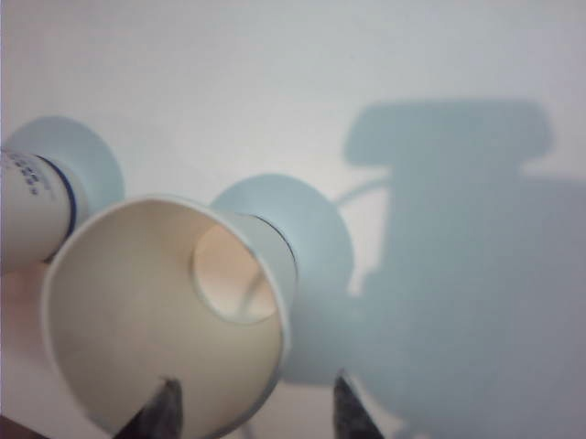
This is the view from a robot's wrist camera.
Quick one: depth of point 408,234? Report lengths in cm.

Roughly 19.3 centimetres.

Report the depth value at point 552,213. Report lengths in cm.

Roughly 18.3 centimetres.

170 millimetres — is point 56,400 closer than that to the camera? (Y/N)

N.

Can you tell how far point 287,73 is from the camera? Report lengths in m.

Roughly 0.198 metres.

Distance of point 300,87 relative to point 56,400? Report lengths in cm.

Roughly 21.2 centimetres.

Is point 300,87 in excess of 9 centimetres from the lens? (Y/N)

Y.

